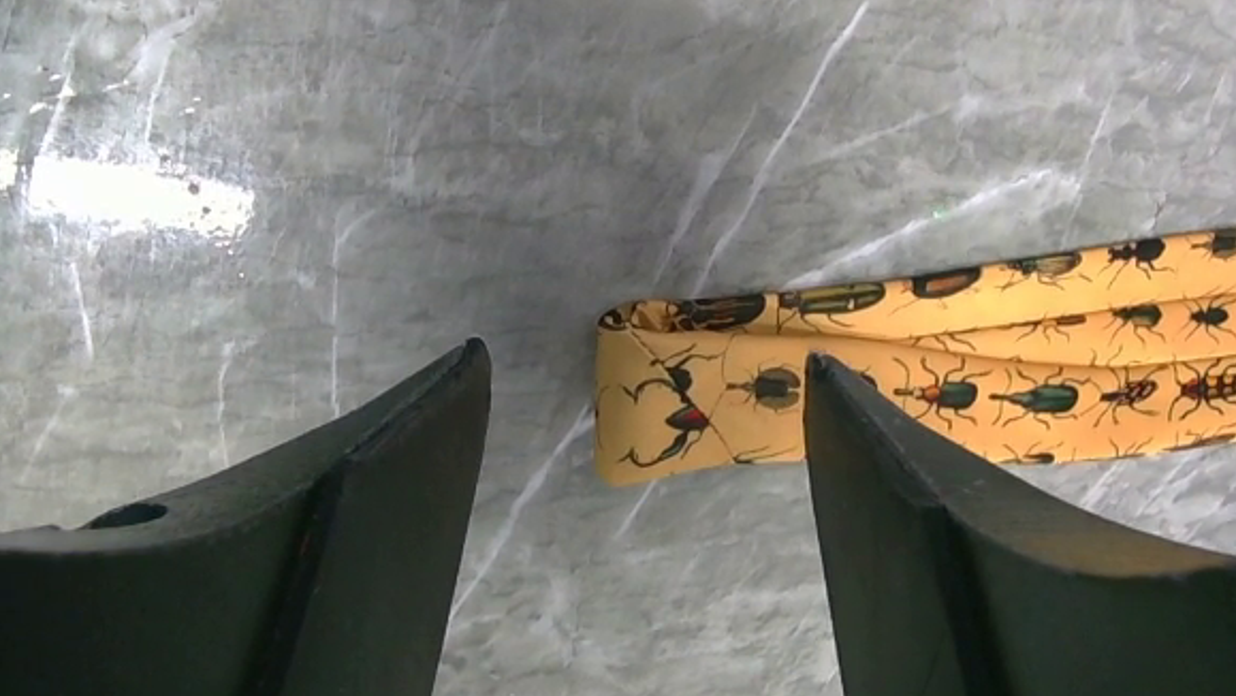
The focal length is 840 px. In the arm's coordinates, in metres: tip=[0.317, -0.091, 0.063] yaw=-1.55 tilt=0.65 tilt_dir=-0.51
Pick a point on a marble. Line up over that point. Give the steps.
Marble: at (404, 52)
Going straight down, the gripper lands at: (574, 275)
Error right in the image ≈ -0.033 m
Error up in the image ≈ 0.052 m
Image right, in the arm's axes = (cos(yaw), sin(yaw)) = (cos(-1.55), sin(-1.55)) = (0.021, -1.000)
Image up, in the arm's axes = (-sin(yaw), cos(yaw)) = (1.000, 0.021)
Move = error right × image right + error up × image up = -0.033 × (0.021, -1.000) + 0.052 × (1.000, 0.021) = (0.051, 0.034) m
New position = tip + move = (0.317, -0.091) + (0.051, 0.034) = (0.368, -0.057) m
Distance to move = √(0.051² + 0.034²) = 0.061 m
Lined up to begin with (within 0.02 m)? 0.061 ≥ 0.02, so no
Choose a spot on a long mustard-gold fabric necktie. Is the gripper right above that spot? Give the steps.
Long mustard-gold fabric necktie: at (1153, 344)
Going straight down, the gripper lands at: (574, 275)
Error right in the image ≈ 0.181 m
Error up in the image ≈ -0.041 m
Image right, in the arm's axes = (cos(yaw), sin(yaw)) = (cos(-1.55), sin(-1.55)) = (0.021, -1.000)
Image up, in the arm's axes = (-sin(yaw), cos(yaw)) = (1.000, 0.021)
Move = error right × image right + error up × image up = 0.181 × (0.021, -1.000) + (-0.041) × (1.000, 0.021) = (-0.037, -0.182) m
New position = tip + move = (0.317, -0.091) + (-0.037, -0.182) = (0.280, -0.273) m
Distance to move = √((-0.037)² + (-0.182)²) = 0.186 m
Lined up (within 0.02 m)? 0.186 ≥ 0.02, so no
